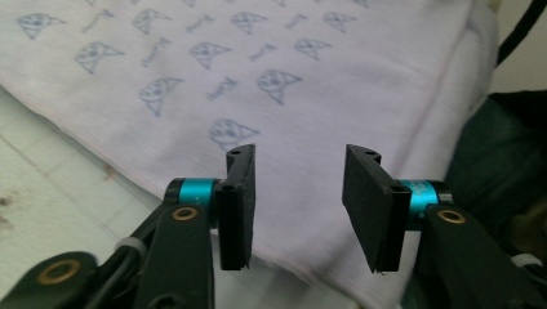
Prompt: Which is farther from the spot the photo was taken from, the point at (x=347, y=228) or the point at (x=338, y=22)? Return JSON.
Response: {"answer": "point at (x=338, y=22)"}

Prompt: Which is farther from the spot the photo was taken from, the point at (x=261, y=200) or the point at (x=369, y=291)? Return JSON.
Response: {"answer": "point at (x=261, y=200)"}

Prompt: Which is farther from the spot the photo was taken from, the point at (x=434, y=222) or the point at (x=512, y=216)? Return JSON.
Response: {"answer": "point at (x=512, y=216)"}

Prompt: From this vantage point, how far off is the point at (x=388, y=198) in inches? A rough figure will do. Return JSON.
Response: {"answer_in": 3}

